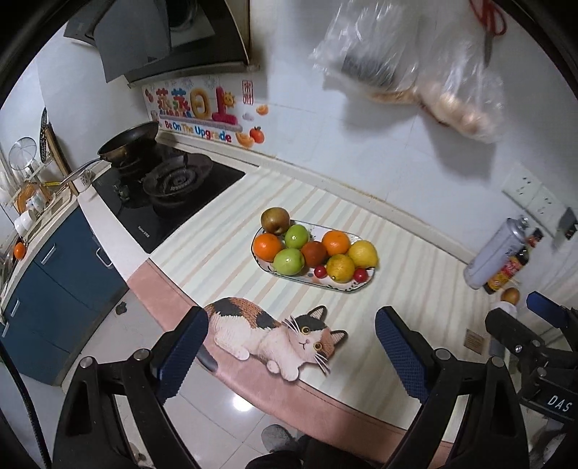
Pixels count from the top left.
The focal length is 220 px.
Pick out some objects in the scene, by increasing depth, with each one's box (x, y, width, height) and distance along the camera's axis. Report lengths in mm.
- green apple: [273, 248, 32, 28]; 428 mm
- yellow lemon: [326, 254, 29, 29]; 430 mm
- small red fruit: [353, 268, 15, 15]; 440 mm
- yellow lemon: [347, 240, 31, 29]; 442 mm
- orange fruit: [301, 241, 26, 26]; 454 mm
- orange fruit: [253, 233, 31, 29]; 456 mm
- small red fruit: [314, 265, 13, 14]; 459 mm
- patterned fruit plate: [251, 220, 124, 72]; 471 mm
- orange fruit: [322, 230, 28, 27]; 472 mm
- green apple: [285, 224, 25, 26]; 480 mm
- black gas stove: [93, 144, 152, 109]; 563 mm
- black frying pan: [60, 122, 99, 62]; 635 mm
- small red fruit: [249, 127, 16, 17]; 655 mm
- orange fruit: [235, 132, 20, 17]; 702 mm

